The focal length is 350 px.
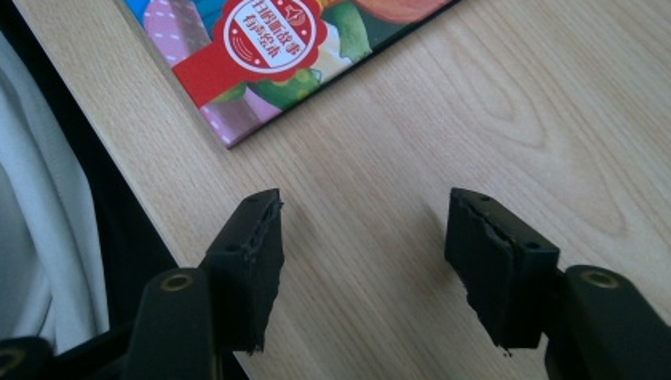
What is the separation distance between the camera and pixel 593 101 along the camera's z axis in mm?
118

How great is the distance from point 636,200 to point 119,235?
22.4 cm

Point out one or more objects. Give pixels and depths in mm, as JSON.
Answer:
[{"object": "white sleeve", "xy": [35, 238], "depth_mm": 163}, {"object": "red round seal", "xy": [269, 47], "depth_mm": 114}]

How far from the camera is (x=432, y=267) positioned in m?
0.107

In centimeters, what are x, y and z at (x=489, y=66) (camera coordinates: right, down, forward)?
(5.4, -4.3, 12.1)

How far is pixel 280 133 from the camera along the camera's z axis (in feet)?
0.383

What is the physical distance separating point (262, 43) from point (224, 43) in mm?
13

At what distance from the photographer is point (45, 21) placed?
4.97 inches

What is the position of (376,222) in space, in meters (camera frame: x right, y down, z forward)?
(0.013, 0.010, 0.110)

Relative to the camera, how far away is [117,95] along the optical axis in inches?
4.72

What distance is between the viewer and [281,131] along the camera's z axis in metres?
0.117

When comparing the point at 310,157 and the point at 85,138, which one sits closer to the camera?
the point at 310,157

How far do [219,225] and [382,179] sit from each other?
0.054m

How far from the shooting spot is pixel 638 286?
0.107 m

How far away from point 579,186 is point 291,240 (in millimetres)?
95

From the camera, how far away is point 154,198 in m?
0.112

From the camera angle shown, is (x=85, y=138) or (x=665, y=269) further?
(x=85, y=138)
